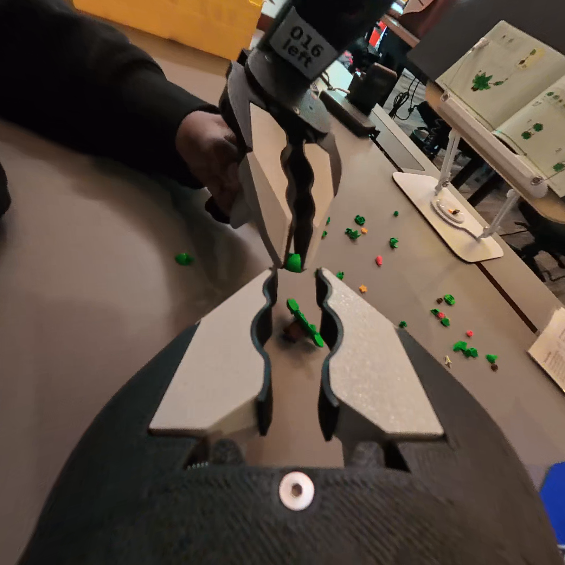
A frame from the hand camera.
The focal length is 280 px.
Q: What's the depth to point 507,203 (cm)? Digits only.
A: 41.8
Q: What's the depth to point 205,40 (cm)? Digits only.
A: 52.9
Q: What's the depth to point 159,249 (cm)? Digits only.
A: 25.6
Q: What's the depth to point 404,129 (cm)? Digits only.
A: 325.6
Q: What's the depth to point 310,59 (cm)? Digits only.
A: 20.8
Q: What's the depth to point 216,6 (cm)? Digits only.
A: 49.2
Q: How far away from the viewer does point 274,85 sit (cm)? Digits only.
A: 19.2
